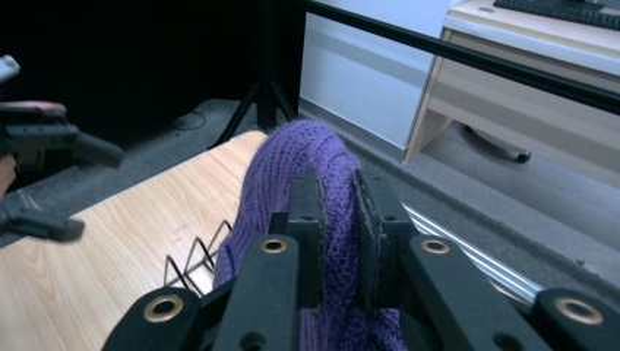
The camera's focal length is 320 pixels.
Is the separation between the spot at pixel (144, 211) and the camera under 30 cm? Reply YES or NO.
NO
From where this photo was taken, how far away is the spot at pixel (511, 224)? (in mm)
1365 mm.
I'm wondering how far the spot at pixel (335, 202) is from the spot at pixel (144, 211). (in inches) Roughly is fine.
I'd say 22 in.
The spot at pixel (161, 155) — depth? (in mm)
I'd estimate 1655 mm.
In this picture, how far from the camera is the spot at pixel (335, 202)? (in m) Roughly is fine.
Looks like 0.10 m.
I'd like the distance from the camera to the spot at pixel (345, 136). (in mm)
Around 1799 mm.
